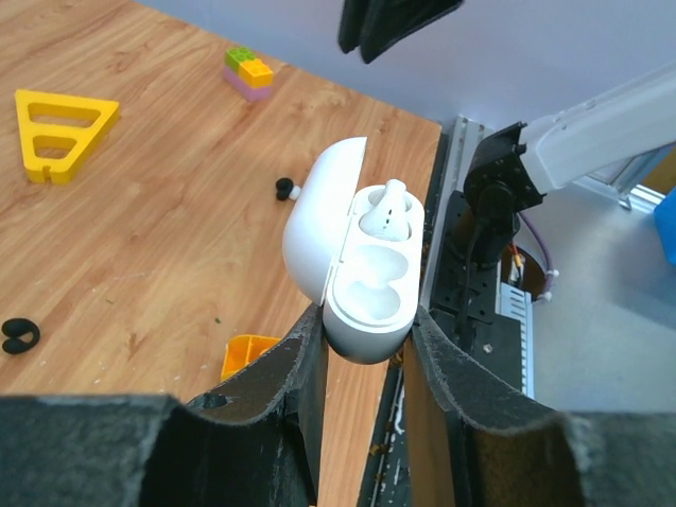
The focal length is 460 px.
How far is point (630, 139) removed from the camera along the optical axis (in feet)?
1.19

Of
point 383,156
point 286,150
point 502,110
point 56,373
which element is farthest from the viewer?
point 502,110

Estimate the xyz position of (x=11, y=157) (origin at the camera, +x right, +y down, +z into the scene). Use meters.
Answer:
(-0.313, -0.092, 0.462)

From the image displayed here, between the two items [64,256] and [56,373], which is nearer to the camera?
[56,373]

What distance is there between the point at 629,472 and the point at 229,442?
3.4 centimetres

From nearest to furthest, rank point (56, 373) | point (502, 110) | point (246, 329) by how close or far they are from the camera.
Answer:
1. point (56, 373)
2. point (246, 329)
3. point (502, 110)

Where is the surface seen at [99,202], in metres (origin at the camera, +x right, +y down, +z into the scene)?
(-0.227, -0.049, 0.454)

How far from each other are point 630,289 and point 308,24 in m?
0.60

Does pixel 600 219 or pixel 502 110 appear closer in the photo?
pixel 600 219

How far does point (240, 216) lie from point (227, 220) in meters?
0.01

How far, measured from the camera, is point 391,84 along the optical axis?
73.9 cm

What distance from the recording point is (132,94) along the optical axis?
57.0 centimetres

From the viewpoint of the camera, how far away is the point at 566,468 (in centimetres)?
3.5

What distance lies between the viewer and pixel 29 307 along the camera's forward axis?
371mm

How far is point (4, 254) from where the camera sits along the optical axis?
395mm

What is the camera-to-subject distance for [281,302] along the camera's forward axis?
0.43 metres

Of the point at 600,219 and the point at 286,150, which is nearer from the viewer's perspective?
the point at 286,150

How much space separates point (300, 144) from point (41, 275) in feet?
1.05

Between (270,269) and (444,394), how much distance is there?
0.38 m

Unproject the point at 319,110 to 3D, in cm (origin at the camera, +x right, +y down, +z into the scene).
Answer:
(-2.4, -20.2, 65.3)

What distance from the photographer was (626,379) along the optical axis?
1.539 ft

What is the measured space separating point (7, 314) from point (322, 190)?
0.35 metres

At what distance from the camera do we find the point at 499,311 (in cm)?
48.4
